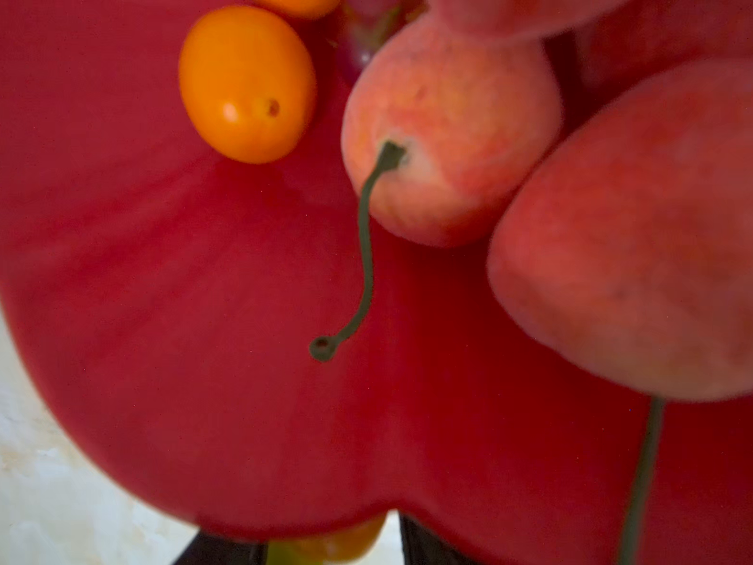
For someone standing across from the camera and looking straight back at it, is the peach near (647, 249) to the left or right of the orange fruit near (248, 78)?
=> left
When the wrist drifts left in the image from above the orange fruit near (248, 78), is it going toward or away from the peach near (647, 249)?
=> away from
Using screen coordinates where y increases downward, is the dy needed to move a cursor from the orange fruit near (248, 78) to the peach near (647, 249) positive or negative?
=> positive
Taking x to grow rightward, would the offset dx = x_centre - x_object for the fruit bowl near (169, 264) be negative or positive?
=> positive
